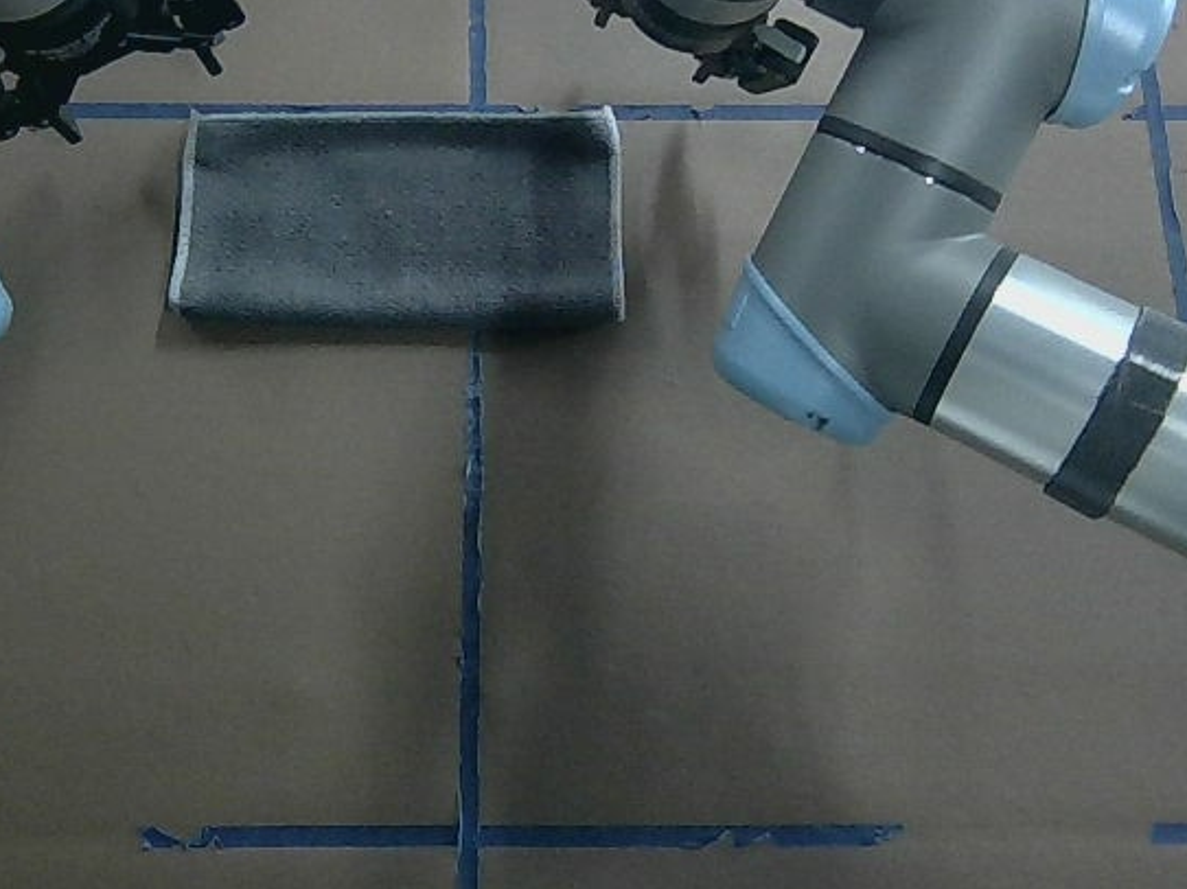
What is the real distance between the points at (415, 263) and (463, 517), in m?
0.145
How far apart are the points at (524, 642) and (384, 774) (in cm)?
9.6
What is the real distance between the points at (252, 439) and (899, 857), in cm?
39.3
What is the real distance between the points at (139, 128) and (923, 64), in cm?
49.4
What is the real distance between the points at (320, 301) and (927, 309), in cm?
38.1
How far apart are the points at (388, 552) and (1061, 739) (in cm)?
35.4
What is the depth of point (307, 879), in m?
0.743
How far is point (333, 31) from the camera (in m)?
0.917
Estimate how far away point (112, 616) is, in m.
0.792
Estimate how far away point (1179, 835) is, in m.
0.761
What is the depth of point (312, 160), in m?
0.878
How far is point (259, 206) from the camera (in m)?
0.865
